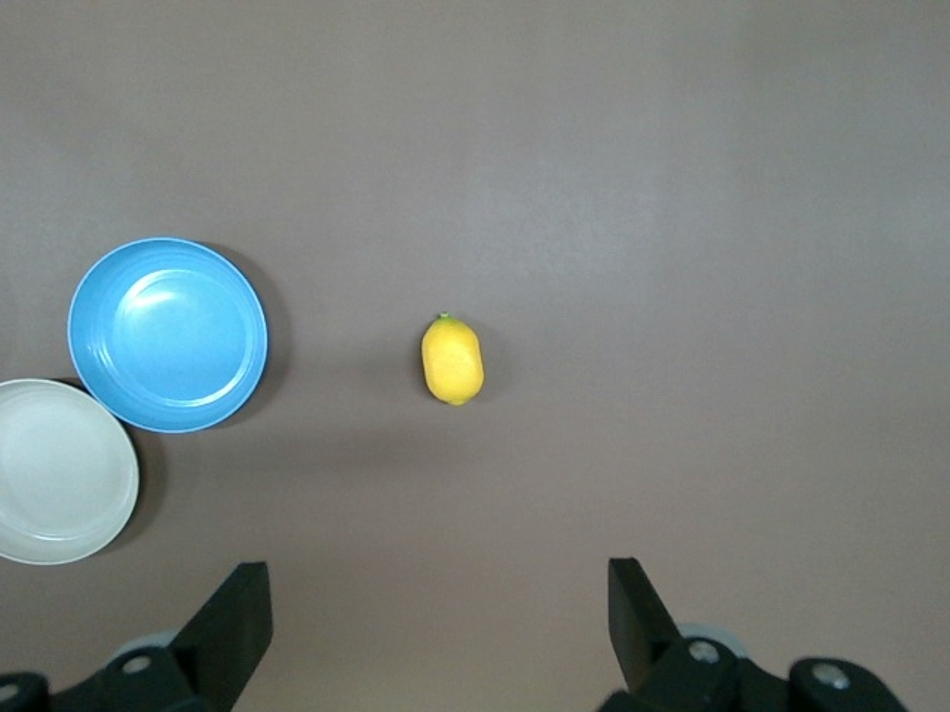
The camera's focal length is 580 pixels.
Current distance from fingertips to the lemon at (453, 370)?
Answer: about 15.3 inches
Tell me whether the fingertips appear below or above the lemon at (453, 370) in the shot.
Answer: below
